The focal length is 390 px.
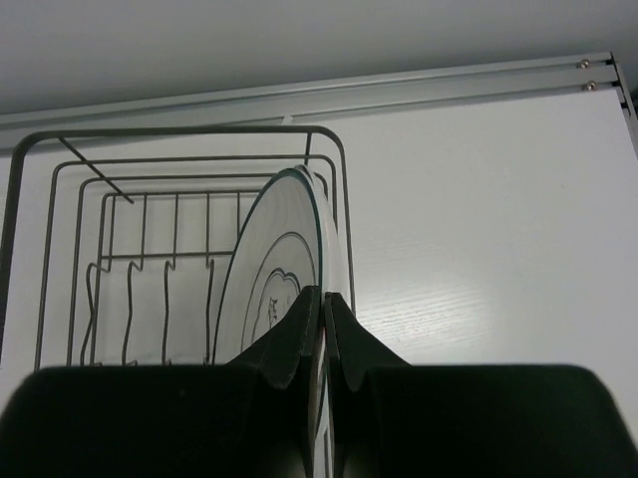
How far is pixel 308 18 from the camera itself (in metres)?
0.38

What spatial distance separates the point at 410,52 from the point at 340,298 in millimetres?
404

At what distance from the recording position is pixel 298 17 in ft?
1.22

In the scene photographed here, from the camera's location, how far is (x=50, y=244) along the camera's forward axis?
0.38 m

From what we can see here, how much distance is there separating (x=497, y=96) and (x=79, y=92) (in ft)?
1.52

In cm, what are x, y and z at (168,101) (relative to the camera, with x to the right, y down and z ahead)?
(-17.2, -15.7, 42.7)

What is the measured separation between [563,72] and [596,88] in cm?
4.3

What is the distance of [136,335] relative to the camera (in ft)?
1.22

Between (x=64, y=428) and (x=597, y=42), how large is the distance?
0.64 meters

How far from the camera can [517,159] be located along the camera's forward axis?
43.1 centimetres

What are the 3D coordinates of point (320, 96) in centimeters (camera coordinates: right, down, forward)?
(-0.7, -16.6, 43.9)

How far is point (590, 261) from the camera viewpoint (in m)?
0.41

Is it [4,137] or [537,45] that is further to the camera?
[537,45]

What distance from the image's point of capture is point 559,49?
0.48 meters

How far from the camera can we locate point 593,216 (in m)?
0.42

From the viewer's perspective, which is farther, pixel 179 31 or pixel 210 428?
pixel 179 31

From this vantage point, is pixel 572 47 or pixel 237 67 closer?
pixel 237 67

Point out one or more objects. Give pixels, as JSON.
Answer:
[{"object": "plate", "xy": [284, 258]}]
